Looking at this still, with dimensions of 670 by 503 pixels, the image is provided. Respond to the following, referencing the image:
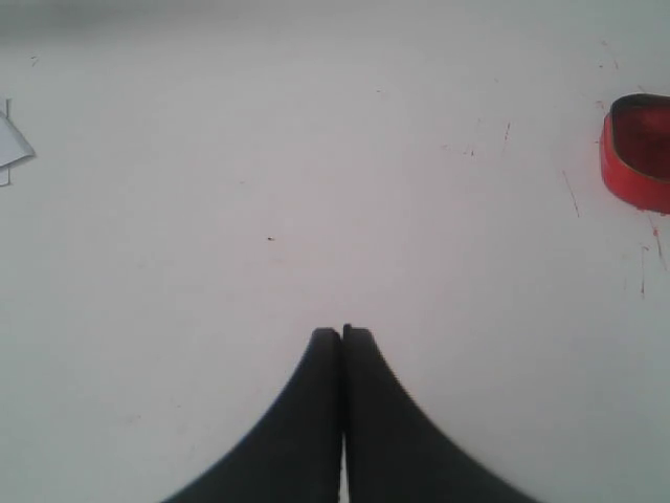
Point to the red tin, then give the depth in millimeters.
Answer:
(639, 152), 320 millimeters

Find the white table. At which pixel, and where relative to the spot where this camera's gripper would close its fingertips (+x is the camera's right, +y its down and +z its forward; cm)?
(313, 188), offset (-1.4, -5.6, 19.2)

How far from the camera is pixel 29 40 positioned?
441 millimetres

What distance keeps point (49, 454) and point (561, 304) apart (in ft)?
0.773

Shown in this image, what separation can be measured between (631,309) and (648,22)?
0.304 m

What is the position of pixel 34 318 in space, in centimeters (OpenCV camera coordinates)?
(-14.6, 4.4, 25.4)

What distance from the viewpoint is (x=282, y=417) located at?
0.080 meters

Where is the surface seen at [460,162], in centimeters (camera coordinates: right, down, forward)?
(7.9, -4.1, 32.4)

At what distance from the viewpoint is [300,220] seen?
29.3 centimetres

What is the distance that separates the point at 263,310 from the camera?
0.830 feet

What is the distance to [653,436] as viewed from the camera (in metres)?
0.210

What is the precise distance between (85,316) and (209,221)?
8.0 centimetres

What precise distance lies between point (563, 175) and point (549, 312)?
103 millimetres

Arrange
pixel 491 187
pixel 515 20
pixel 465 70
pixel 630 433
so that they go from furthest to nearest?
1. pixel 515 20
2. pixel 465 70
3. pixel 491 187
4. pixel 630 433

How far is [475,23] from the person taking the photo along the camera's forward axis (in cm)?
44.1

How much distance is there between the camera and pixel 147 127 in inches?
14.03

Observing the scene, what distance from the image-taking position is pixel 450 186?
1.017 ft

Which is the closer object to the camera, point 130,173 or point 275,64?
point 130,173
